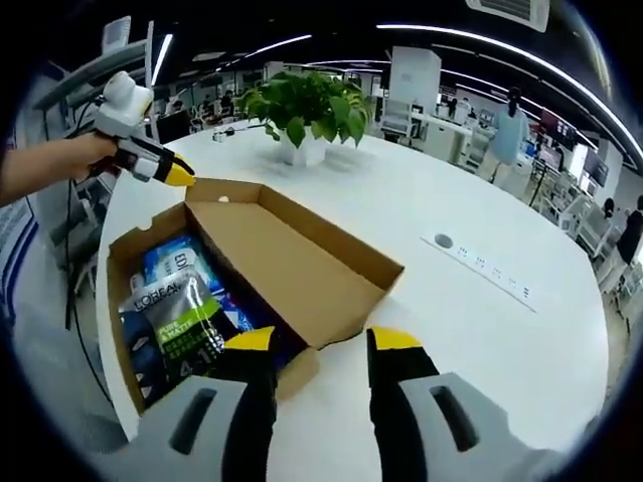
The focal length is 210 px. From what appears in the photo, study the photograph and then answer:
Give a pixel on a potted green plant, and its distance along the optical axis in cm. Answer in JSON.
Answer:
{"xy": [306, 110], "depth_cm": 45.6}

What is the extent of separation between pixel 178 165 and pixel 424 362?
0.327 metres

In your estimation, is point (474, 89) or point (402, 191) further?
point (474, 89)

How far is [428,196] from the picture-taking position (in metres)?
0.492

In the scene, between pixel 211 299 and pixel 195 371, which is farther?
pixel 211 299

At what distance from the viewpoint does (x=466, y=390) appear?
1.77 inches

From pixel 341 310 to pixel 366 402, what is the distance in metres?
0.106

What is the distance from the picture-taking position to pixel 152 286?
0.182 meters

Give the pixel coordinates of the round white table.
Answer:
(502,341)

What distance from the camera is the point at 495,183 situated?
1.852 meters

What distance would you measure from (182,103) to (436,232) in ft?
21.171

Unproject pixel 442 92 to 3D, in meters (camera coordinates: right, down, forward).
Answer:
(3.407, -4.175, 4.135)

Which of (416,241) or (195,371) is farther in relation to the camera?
(416,241)

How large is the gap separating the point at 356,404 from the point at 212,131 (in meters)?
1.592

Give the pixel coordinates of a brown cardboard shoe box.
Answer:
(117, 301)

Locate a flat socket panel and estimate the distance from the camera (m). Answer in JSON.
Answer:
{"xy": [482, 269], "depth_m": 0.304}

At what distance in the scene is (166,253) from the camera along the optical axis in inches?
10.63

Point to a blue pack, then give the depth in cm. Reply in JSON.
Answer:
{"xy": [175, 263], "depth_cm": 25.5}

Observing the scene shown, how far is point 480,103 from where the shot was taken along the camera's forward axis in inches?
142.79

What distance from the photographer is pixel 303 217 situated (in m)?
0.330

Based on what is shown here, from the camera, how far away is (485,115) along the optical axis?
12.089ft

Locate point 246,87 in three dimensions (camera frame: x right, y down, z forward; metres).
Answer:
(-2.223, -4.500, 4.716)
